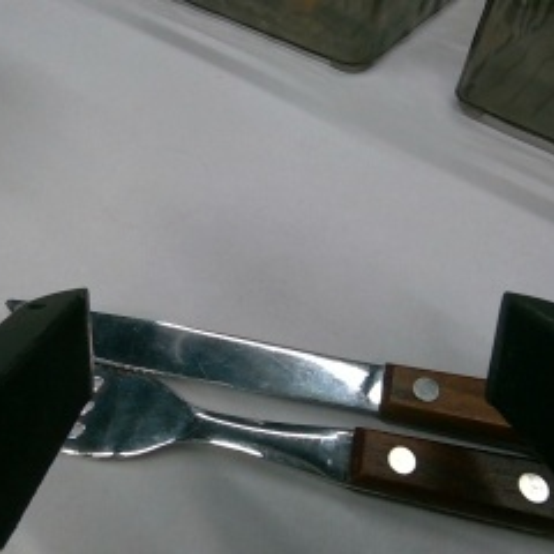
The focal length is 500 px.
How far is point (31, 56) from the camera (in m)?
0.231
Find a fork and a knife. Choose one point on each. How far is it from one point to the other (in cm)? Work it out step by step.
Fork: pixel (492, 488), depth: about 10.5 cm
Knife: pixel (432, 400), depth: about 11.6 cm
Difference across the image: about 1.8 cm
Depth difference = 11.6 - 10.5 = 1.1 cm
Straight-line distance = sqrt(difference across the image^2 + depth difference^2) = sqrt(1.8^2 + 1.1^2) = 2.1 cm
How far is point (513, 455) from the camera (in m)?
0.109
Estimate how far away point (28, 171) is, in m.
0.184
